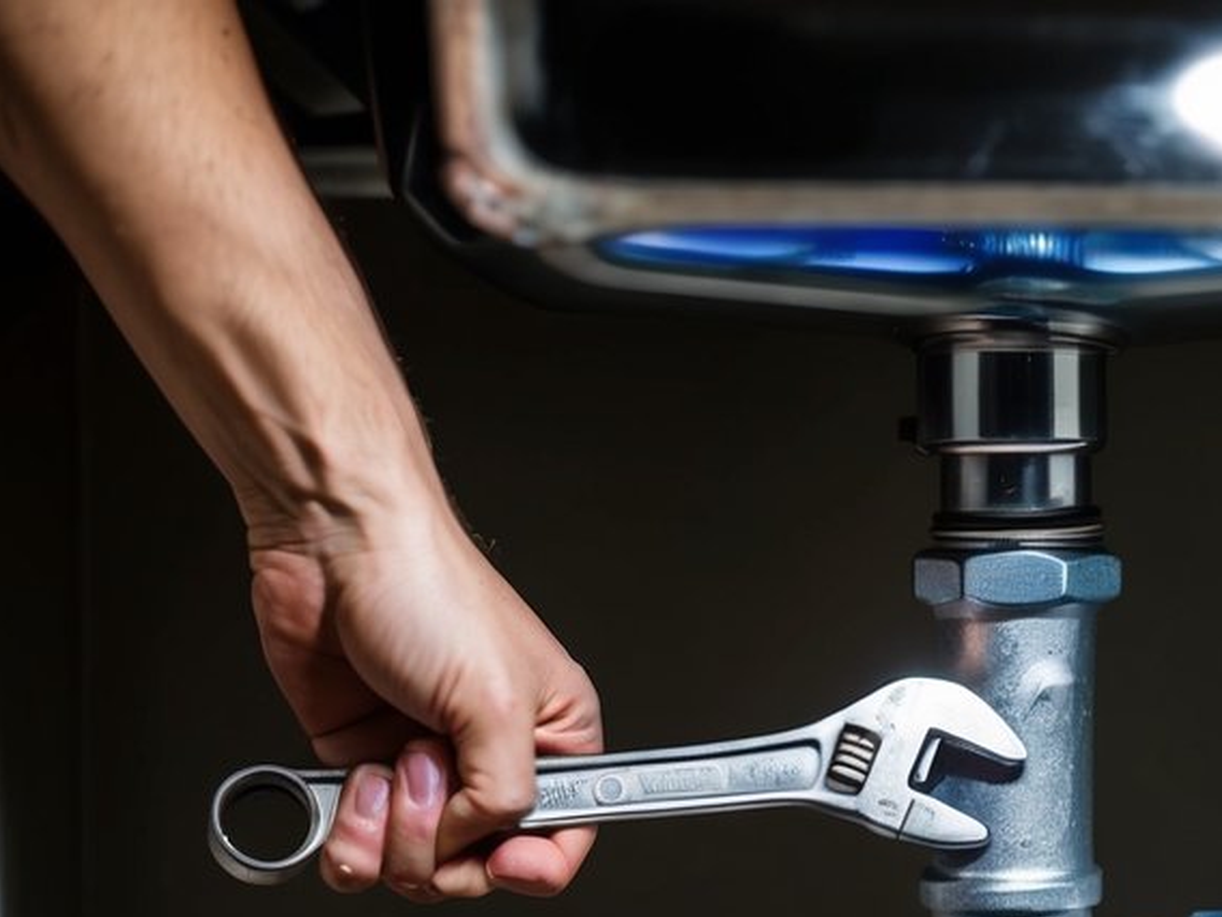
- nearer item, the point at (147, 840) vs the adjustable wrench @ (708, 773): the adjustable wrench @ (708, 773)
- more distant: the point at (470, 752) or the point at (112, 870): the point at (112, 870)
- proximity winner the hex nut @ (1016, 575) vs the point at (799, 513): the hex nut @ (1016, 575)
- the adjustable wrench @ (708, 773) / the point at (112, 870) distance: 0.32 m
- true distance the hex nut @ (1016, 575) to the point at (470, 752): 0.17 m
